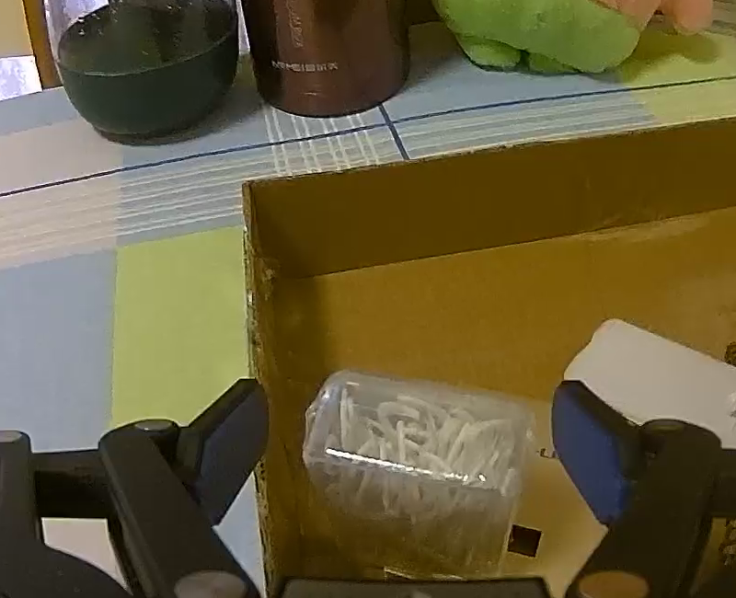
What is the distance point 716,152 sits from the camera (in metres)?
0.317

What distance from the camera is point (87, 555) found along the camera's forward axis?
0.232 m

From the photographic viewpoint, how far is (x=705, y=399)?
0.237 metres

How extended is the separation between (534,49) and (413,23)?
0.313ft

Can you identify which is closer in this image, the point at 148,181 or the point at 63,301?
the point at 63,301

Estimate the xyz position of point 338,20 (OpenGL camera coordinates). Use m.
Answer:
(-0.020, 0.166, -0.391)

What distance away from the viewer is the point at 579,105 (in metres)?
0.425

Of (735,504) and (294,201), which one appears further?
(294,201)

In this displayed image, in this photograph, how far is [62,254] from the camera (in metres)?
0.353

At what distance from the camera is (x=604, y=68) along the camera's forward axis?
1.420 ft

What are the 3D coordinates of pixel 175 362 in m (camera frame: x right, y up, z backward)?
(-0.087, -0.029, -0.304)

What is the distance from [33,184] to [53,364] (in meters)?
0.152

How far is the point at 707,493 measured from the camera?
0.080 m

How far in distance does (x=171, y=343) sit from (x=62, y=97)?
0.268 meters

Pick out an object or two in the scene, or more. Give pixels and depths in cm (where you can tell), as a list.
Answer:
- open cardboard box (523, 166): 30.5 cm
- flat white packet (670, 392): 25.0 cm
- dark glass jar (138, 10)

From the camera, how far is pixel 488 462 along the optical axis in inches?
6.54

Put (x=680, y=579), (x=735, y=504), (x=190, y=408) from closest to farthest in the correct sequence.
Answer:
(x=680, y=579), (x=735, y=504), (x=190, y=408)

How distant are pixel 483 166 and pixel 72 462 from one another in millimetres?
244
